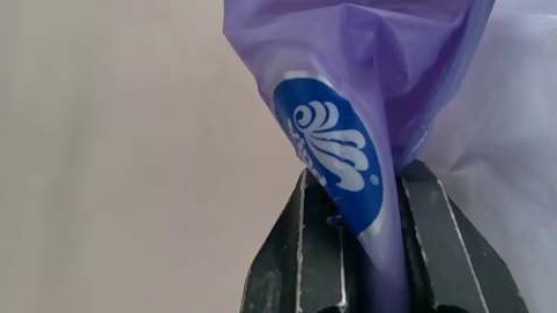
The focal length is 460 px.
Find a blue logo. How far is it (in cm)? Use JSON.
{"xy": [329, 136], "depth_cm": 6.3}
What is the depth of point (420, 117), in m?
0.08
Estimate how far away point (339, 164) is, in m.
0.06
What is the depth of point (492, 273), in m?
0.06
